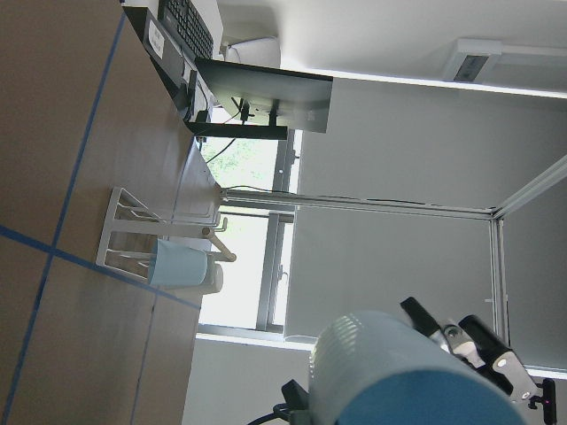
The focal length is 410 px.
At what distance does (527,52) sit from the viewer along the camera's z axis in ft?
7.708

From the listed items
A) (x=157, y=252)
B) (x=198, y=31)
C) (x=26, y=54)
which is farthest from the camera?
(x=198, y=31)

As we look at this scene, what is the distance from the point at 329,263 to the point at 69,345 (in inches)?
78.13

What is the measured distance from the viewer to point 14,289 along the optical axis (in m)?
0.474

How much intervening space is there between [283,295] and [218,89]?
1820mm

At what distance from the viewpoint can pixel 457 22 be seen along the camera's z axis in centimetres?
221.8

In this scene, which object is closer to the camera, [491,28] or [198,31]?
[198,31]

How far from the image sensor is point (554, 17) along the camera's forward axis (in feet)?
6.953

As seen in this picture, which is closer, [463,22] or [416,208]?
[416,208]

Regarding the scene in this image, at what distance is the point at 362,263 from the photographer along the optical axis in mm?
2474

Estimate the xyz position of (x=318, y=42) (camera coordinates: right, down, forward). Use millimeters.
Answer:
(208, -1037, 2482)

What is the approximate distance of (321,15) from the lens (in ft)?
7.460

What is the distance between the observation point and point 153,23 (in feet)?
2.802

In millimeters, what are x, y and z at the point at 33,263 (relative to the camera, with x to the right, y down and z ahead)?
(-306, 59, 502)

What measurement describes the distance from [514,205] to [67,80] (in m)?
1.177

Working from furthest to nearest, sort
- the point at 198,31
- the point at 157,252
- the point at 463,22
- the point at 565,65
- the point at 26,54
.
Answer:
the point at 565,65 → the point at 463,22 → the point at 198,31 → the point at 157,252 → the point at 26,54

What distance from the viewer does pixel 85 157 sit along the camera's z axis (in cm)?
59.4

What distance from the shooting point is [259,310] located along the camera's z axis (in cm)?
264.2

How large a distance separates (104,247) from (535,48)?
102.50 inches

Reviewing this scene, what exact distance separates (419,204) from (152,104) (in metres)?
0.901

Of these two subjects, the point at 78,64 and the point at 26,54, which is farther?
the point at 78,64

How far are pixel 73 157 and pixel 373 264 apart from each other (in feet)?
6.907

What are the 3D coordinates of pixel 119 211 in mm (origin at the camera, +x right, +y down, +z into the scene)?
(-277, -6, 692)
